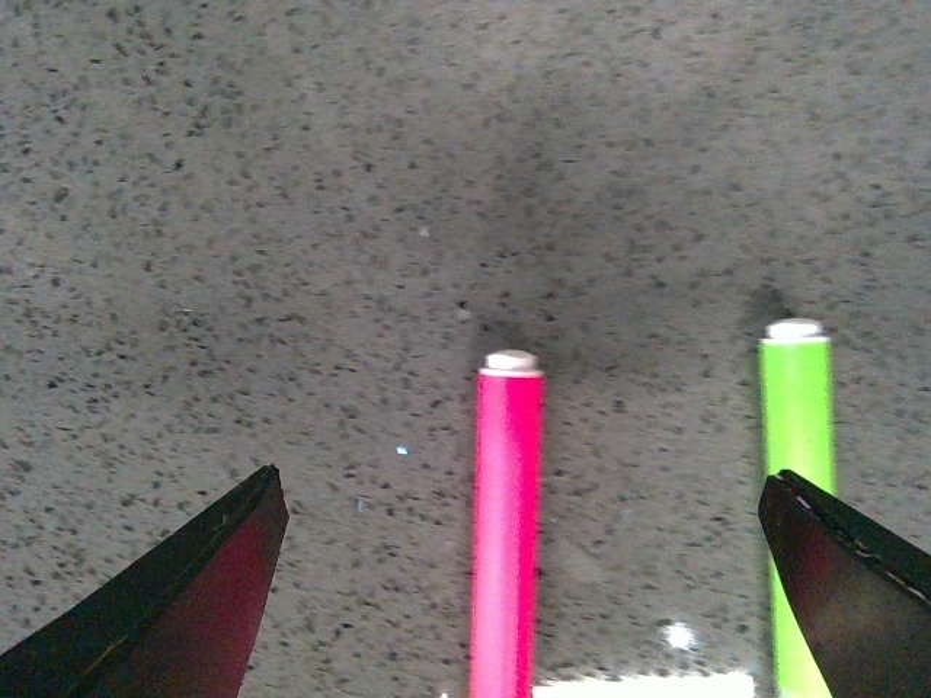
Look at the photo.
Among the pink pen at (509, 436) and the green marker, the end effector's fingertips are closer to the pink pen.
